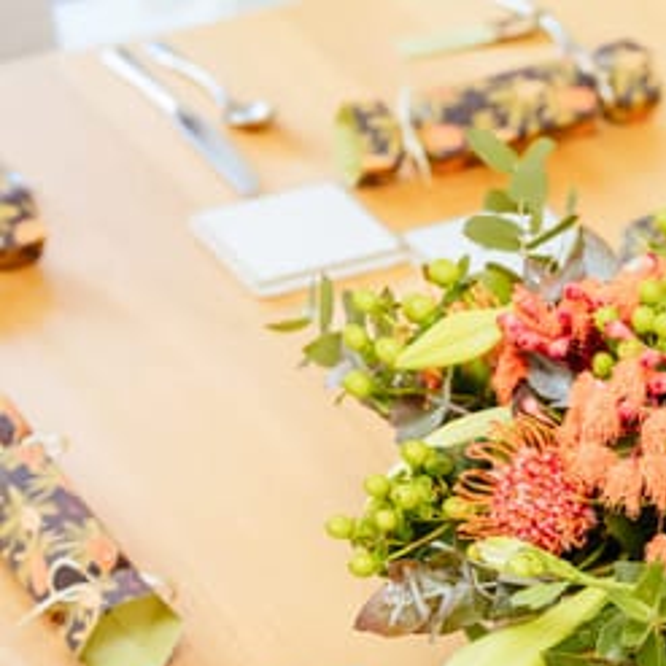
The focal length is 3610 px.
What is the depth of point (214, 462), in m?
2.072
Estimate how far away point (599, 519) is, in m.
1.738
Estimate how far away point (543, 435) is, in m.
1.744
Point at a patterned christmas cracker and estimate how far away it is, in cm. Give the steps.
Pixel: (497, 111)
Edges: (338, 149), (656, 74)
Span in the image = sqrt((656 - 338)^2 + (149 - 74)^2) = 327 px
Actual span ≈ 22.0 cm
Distance = focal length * actual span / span in the image = 3610 * 22.0 / 327 = 242.9 cm
